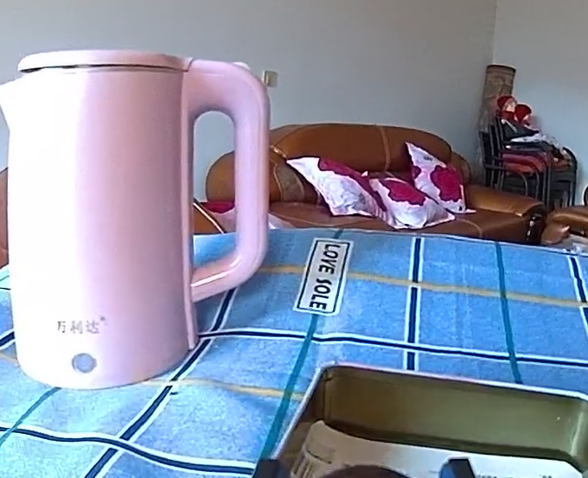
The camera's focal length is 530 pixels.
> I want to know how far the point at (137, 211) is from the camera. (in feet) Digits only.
1.1
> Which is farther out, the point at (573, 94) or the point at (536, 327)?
point at (573, 94)
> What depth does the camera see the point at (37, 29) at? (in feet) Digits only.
6.3
